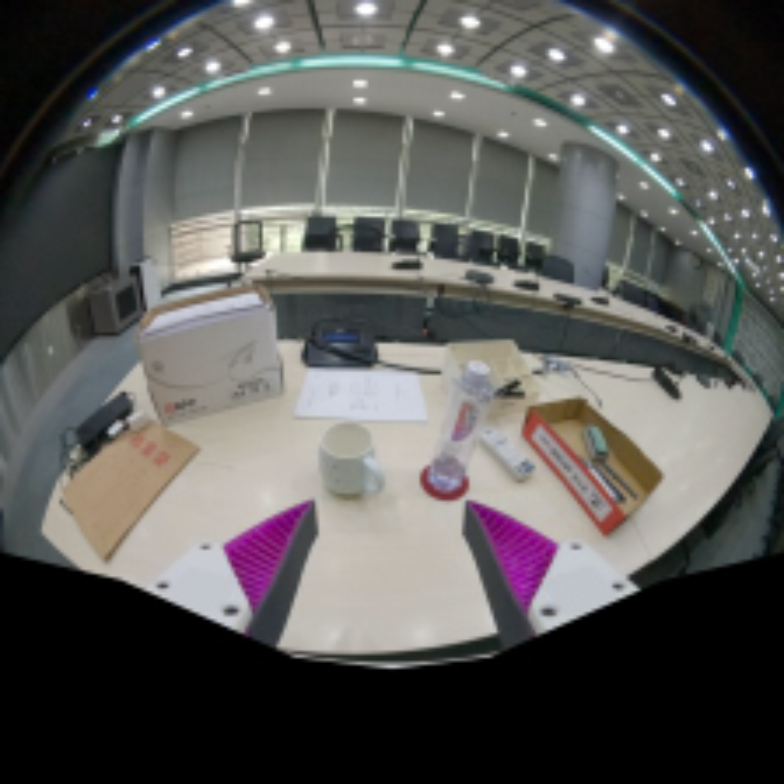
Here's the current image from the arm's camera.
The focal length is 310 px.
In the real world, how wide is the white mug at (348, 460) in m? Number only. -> 0.084
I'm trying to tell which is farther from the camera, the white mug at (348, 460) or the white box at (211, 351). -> white box
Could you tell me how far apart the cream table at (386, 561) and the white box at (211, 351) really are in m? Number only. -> 0.505
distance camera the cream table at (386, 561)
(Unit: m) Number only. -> 0.394
